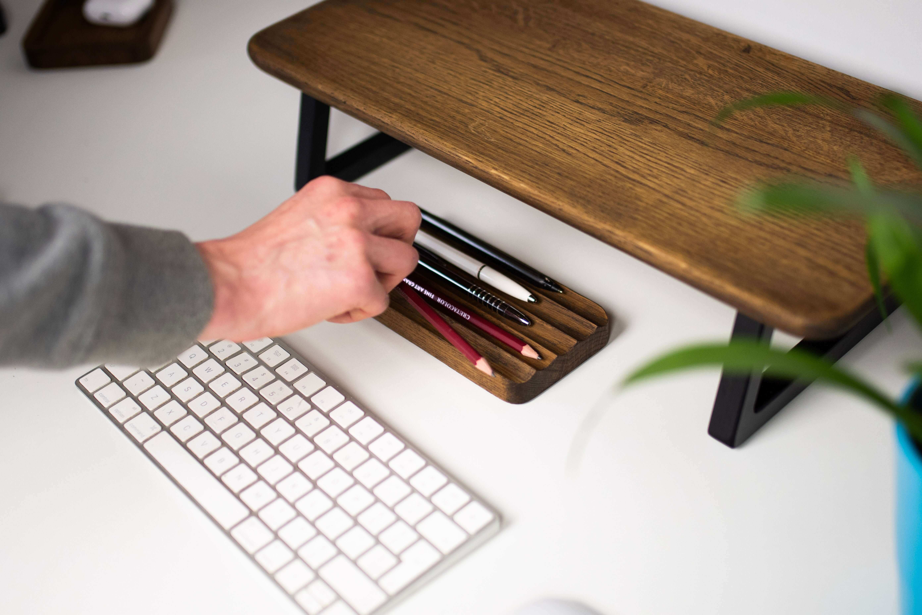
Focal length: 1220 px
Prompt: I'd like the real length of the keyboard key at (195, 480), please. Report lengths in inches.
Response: about 3.5 inches

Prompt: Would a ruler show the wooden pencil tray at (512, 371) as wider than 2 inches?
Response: yes

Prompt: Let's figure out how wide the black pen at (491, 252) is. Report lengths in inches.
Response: about 0.4 inches

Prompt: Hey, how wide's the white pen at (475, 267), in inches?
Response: about 0.4 inches

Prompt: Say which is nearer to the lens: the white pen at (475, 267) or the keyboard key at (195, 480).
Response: the keyboard key

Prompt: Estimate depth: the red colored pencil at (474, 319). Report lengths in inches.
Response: about 33.6 inches

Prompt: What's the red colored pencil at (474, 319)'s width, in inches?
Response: about 0.3 inches

